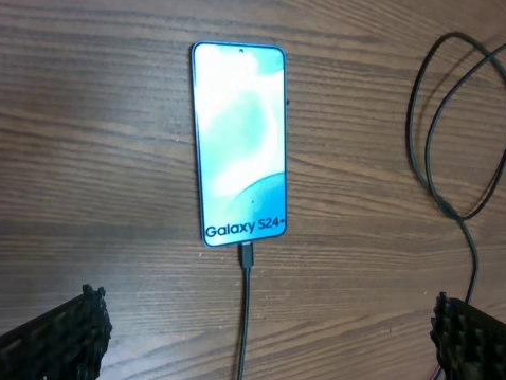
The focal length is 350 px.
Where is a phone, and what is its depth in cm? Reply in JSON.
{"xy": [238, 69], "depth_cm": 26.2}
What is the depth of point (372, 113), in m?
0.335
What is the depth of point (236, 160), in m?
0.275
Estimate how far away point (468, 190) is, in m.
0.418
